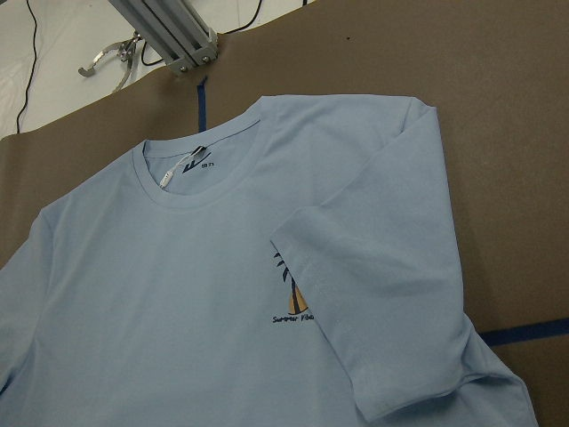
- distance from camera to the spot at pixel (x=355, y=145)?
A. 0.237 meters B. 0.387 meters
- B
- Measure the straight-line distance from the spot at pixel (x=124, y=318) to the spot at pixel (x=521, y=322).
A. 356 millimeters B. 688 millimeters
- A
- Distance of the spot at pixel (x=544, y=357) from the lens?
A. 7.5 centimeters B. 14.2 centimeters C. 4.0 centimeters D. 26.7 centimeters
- D
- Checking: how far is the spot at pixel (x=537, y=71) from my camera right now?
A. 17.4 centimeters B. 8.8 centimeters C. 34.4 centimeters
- C
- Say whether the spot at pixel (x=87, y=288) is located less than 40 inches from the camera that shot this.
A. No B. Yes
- B
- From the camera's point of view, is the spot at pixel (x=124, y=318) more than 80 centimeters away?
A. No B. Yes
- A
